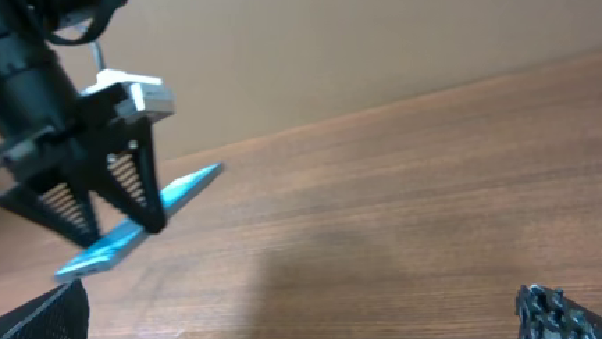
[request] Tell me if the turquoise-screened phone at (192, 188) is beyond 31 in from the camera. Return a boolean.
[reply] False
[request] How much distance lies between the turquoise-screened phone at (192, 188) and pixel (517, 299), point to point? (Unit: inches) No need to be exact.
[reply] It's about 10 in.
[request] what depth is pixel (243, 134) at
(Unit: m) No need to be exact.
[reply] Approximately 0.73 m.
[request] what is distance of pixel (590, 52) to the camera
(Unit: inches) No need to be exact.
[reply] 20 in or so.
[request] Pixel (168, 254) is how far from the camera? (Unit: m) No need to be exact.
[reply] 0.52 m, roughly.
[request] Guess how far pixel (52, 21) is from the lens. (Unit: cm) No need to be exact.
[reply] 30 cm from the camera.
